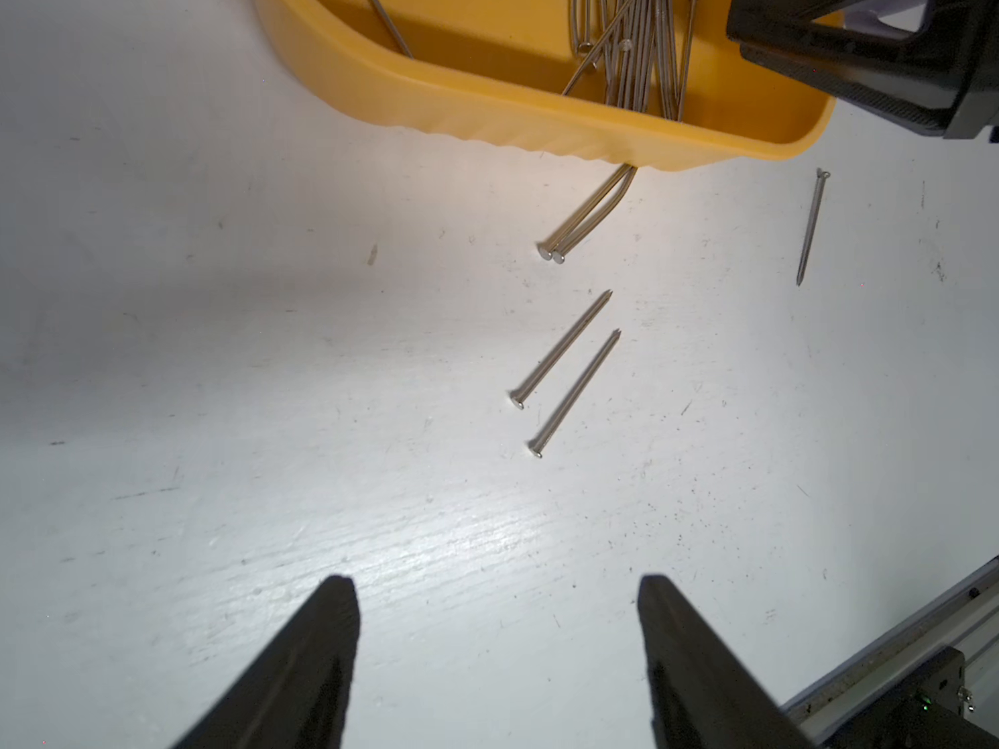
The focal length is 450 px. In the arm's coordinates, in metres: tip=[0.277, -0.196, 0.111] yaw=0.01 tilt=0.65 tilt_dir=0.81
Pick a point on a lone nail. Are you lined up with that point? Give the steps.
Lone nail: pixel (810, 224)
Spot straight below the gripper: (387, 467)
Gap right in the image ~ 0.285 m
Gap up in the image ~ 0.119 m
Image right, in the arm's axes = (cos(yaw), sin(yaw)) = (cos(0.01), sin(0.01)) = (1.000, 0.010)
Image up, in the arm's axes = (-sin(yaw), cos(yaw)) = (-0.010, 1.000)
Move = gap right * image right + gap up * image up = 0.285 * (1.000, 0.010) + 0.119 * (-0.010, 1.000) = (0.284, 0.122) m
Goal = tip + move = (0.277, -0.196) + (0.284, 0.122) = (0.561, -0.074) m
Distance to move = sqrt(0.284**2 + 0.122**2) = 0.309 m
Lined up (within 0.02 m)? 0.309 >= 0.02, so no
